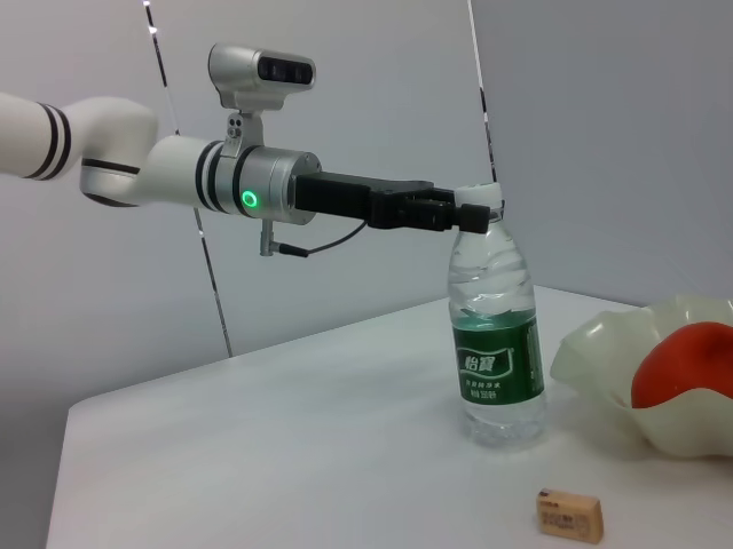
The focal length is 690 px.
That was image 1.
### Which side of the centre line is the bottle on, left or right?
Right.

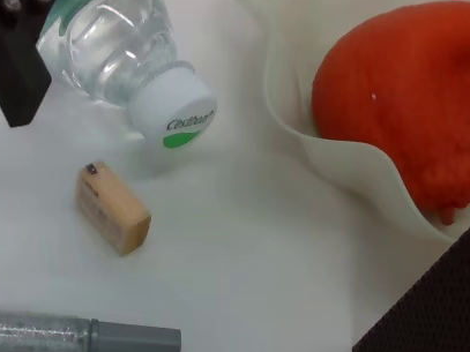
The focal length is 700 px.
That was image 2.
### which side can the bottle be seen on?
Left.

